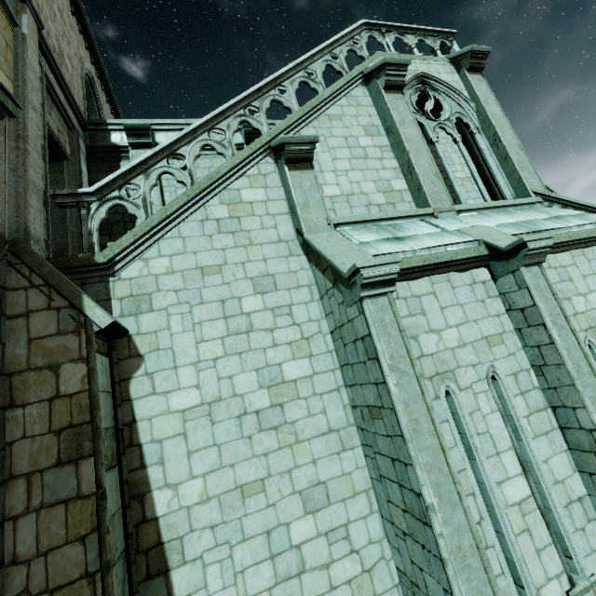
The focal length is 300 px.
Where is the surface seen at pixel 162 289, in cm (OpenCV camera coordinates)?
(-235, -15, 517)

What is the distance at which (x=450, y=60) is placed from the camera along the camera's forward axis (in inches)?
360

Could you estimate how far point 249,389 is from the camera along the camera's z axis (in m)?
4.97

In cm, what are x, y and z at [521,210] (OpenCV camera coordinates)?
(539, -210, 720)

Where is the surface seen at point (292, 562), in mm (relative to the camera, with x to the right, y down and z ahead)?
(-75, 3872, 4355)

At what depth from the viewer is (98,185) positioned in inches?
207

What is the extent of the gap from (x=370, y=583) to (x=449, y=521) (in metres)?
2.03

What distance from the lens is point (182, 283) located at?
5.28 metres

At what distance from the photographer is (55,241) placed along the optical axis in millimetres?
6523

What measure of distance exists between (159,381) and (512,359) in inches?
233

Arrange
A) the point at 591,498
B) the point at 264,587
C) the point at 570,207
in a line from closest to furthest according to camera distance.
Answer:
the point at 264,587, the point at 591,498, the point at 570,207

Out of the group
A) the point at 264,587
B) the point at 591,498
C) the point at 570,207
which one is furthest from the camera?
the point at 570,207

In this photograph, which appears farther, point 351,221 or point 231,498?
point 351,221

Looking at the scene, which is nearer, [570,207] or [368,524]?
[368,524]

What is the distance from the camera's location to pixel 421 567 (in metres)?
3.82

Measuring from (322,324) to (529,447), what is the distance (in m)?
3.81

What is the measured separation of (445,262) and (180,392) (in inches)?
196

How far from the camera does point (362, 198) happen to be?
6.86 m

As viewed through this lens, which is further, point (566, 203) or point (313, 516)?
point (566, 203)

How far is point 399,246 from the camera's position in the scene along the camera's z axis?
17.2ft

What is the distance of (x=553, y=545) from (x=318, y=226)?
6.12 metres

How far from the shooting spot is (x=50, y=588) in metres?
3.20

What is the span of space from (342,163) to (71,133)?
694cm
